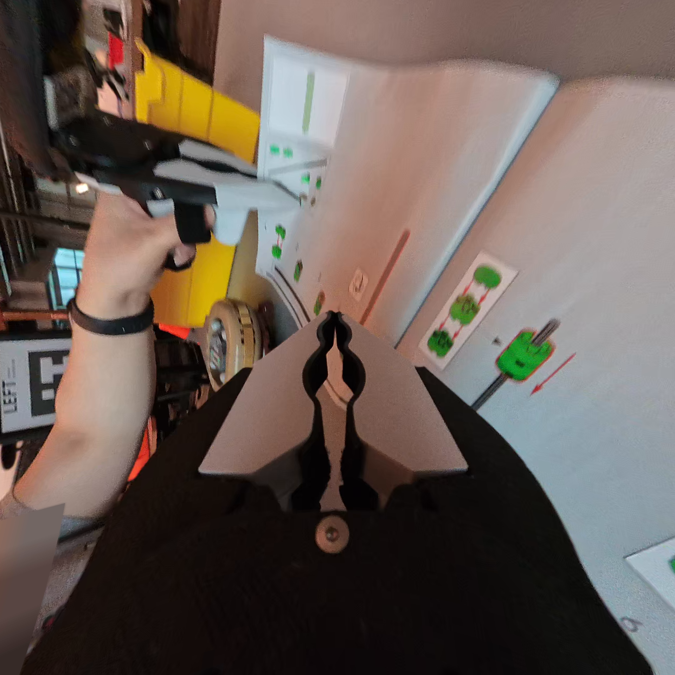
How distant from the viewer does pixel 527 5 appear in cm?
10.4

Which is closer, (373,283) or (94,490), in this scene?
(373,283)

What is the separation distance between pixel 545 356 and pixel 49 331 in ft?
3.09

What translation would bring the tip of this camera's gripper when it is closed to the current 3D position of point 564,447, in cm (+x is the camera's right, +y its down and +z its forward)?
(7.8, 5.0, -5.7)

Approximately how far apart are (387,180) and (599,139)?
0.10 m

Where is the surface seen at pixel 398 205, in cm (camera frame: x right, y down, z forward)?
(3.3, -7.1, 15.4)

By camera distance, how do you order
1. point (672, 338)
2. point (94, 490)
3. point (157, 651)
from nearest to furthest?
point (157, 651)
point (672, 338)
point (94, 490)

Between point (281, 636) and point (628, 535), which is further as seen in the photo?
point (628, 535)

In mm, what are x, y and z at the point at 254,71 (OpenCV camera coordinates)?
(-92, -295, 314)

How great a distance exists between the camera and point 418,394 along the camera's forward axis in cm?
8.5

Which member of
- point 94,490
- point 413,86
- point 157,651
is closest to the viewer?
point 157,651

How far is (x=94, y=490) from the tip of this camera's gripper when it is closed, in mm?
419

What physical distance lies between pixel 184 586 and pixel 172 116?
0.35 m

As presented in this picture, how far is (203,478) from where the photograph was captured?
6.3cm

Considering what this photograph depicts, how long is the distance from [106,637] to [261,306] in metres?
0.26

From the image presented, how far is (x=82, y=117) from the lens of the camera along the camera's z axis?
7.92 inches

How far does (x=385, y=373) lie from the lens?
0.304ft

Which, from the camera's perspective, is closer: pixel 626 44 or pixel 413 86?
pixel 626 44

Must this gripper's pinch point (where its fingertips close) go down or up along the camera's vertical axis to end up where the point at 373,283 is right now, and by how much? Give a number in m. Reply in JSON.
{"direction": "up", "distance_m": 0.019}

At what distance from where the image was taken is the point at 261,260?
28.2cm

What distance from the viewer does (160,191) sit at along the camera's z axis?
19.2 cm

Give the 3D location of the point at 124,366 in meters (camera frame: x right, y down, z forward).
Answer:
(-0.226, 0.031, 0.301)

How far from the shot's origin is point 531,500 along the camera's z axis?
0.193ft

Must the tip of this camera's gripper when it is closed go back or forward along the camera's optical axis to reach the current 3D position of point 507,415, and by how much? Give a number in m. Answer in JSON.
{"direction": "back", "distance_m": 0.045}

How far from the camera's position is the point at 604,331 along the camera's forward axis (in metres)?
0.09

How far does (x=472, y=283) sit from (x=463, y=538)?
9.2 cm

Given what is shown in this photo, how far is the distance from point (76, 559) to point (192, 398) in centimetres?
441.7
